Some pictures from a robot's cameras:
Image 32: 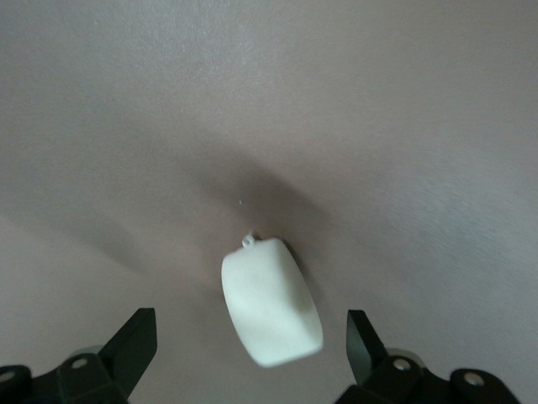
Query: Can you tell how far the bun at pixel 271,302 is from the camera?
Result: 15.7 centimetres
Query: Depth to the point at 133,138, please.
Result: 17.1 centimetres
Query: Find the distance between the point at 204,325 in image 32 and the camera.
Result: 20.0 centimetres
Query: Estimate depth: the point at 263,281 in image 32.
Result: 15.9 centimetres
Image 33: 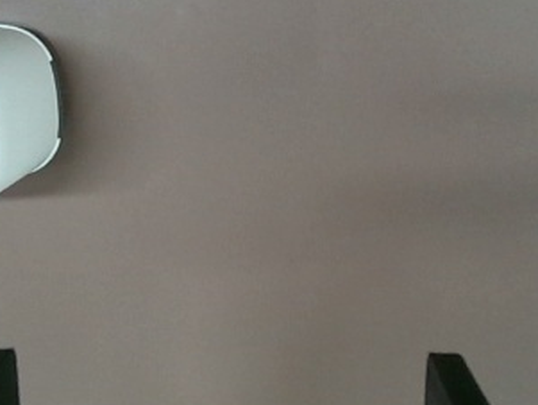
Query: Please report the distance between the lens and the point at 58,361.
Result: 70.1 centimetres
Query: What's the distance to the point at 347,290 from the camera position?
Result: 67.5 centimetres
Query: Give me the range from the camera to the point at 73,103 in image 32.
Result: 16.7 centimetres
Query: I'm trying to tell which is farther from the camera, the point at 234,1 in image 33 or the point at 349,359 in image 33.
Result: The point at 349,359 in image 33
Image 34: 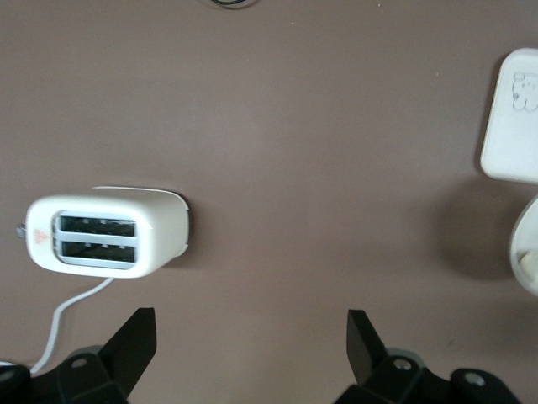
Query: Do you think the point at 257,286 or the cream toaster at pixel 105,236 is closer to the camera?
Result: The cream toaster at pixel 105,236
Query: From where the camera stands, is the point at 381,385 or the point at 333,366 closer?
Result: The point at 381,385
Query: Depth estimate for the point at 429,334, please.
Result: 64.0 centimetres
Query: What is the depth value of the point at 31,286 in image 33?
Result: 67.9 centimetres
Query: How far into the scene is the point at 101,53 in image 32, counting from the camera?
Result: 16.0 centimetres
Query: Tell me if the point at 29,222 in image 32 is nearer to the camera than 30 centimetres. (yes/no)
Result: Yes
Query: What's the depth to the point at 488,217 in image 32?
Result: 17.4 centimetres
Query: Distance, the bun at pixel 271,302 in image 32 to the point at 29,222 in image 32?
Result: 14.7 centimetres
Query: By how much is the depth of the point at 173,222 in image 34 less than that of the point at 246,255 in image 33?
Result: 9.0 centimetres
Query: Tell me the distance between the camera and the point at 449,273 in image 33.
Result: 66.9 centimetres
